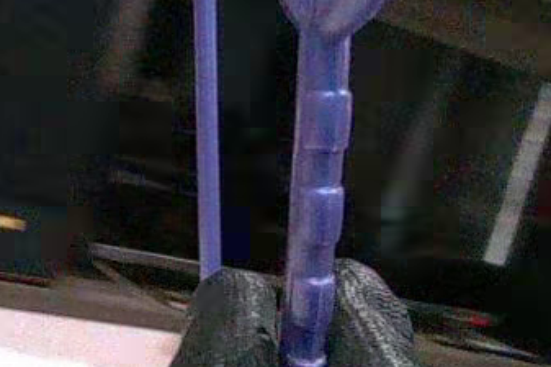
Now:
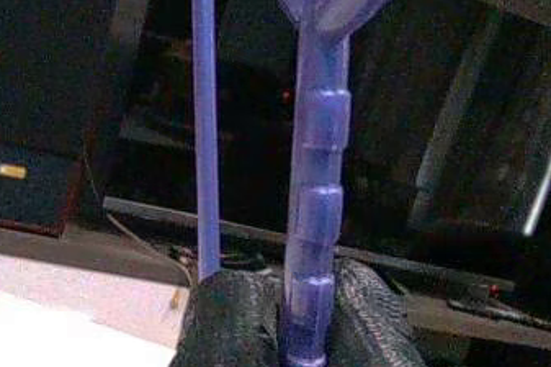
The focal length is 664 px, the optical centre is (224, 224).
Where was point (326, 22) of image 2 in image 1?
on the gripper
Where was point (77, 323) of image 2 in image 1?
out of view
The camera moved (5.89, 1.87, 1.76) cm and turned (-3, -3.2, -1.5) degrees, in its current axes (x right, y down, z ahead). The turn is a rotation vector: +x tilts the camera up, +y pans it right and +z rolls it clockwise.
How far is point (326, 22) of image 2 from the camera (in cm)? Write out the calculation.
Match in image 1: it moves with the camera, so can't triangulate
Depth ≈ 6.9 cm
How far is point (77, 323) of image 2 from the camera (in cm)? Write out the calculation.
Match in image 1: out of view, so can't triangulate
Depth ≈ 60.9 cm
